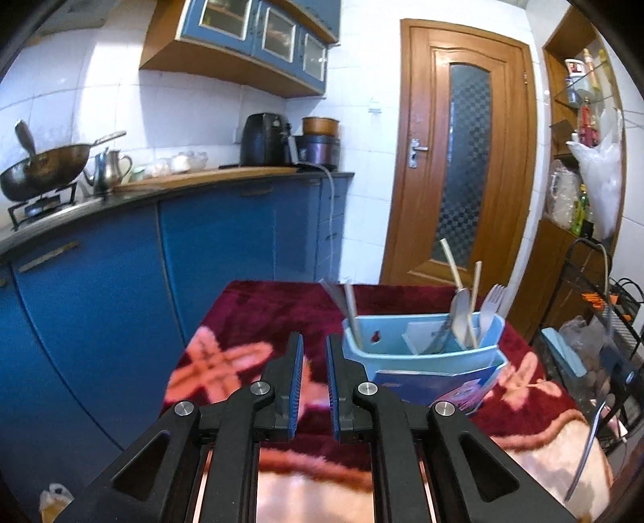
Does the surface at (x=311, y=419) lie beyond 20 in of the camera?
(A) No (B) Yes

(A)

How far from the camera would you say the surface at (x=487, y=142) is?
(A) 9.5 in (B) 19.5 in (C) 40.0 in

(C)

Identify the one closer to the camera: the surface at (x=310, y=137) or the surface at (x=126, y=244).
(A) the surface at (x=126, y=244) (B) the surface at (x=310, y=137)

(A)

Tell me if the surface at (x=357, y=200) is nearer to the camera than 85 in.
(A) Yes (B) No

(A)

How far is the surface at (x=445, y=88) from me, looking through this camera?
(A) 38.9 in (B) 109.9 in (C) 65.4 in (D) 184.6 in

(A)

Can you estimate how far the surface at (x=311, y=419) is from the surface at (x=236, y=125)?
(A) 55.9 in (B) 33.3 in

(A)

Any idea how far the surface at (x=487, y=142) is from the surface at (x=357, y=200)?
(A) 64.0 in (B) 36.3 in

(B)

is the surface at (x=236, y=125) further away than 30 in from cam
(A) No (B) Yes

(B)

